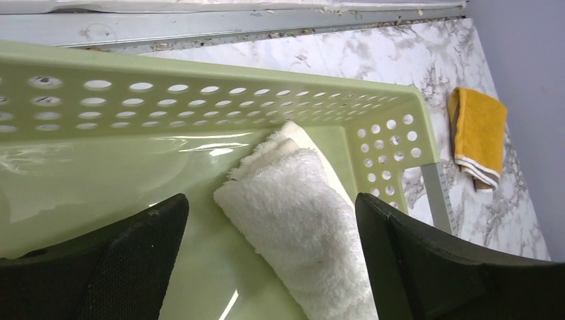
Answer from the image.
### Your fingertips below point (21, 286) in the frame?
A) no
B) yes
A)

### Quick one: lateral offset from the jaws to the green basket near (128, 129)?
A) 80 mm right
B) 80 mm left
B)

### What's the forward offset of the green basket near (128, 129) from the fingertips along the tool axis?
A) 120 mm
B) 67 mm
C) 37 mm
C)

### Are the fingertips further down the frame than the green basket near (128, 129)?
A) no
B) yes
B)

